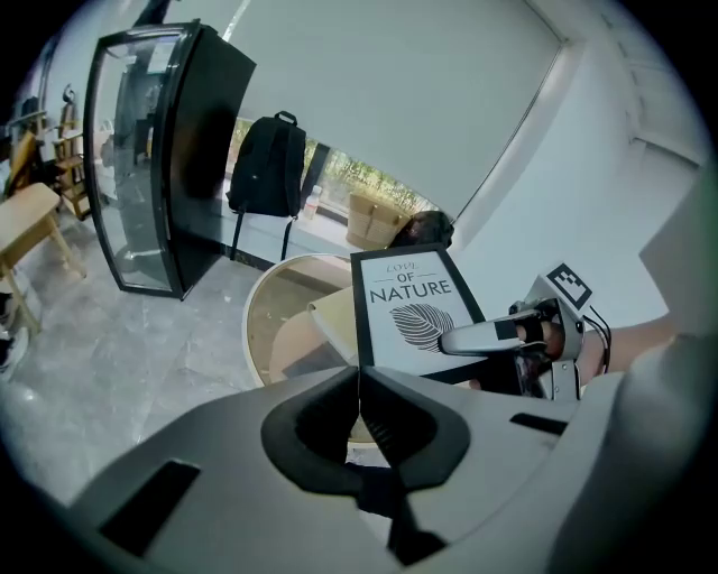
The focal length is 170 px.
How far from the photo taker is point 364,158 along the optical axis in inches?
32.48

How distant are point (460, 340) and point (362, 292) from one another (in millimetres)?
124

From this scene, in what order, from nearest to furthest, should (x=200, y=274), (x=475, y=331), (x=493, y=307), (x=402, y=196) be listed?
1. (x=475, y=331)
2. (x=200, y=274)
3. (x=402, y=196)
4. (x=493, y=307)

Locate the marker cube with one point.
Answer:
[568,288]

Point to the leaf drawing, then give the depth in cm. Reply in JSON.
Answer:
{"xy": [422, 324], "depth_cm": 18.5}

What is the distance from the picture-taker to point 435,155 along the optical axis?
31.08 inches

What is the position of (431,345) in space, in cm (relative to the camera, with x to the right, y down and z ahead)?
(8.0, 6.5, 17.2)

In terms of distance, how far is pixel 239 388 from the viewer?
575 millimetres

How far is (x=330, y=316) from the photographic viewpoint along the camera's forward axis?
0.388 metres

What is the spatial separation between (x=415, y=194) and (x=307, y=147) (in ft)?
2.445

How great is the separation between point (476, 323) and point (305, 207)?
0.983m

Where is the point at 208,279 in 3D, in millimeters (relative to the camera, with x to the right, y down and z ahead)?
(-905, -43, 838)

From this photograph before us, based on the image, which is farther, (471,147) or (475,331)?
(471,147)

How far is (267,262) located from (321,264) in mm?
609

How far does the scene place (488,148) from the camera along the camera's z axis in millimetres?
716

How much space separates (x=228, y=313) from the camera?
0.776 metres

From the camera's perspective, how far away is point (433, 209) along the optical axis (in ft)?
3.460

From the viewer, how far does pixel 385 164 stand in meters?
0.842

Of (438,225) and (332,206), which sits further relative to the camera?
(332,206)
